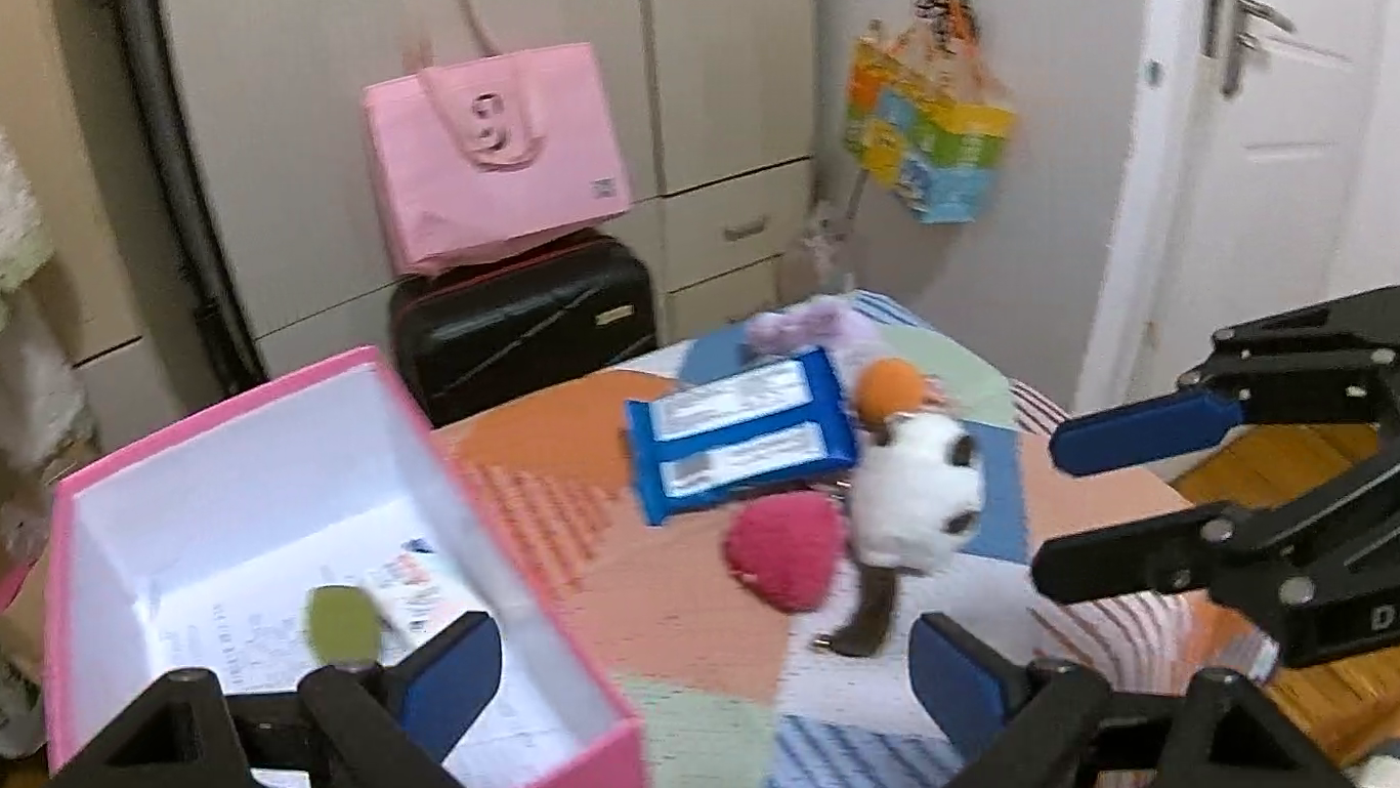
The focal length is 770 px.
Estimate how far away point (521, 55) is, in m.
0.917
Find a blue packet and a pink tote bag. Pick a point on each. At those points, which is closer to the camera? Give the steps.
Blue packet: pixel (765, 425), depth ≈ 44.1 cm
Pink tote bag: pixel (497, 157), depth ≈ 93.0 cm
Compare the depths: 44.1 < 93.0
Closer: blue packet
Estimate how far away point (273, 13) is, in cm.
75.1
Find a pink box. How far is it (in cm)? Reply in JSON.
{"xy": [189, 545], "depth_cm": 38.0}
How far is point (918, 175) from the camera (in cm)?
103.2
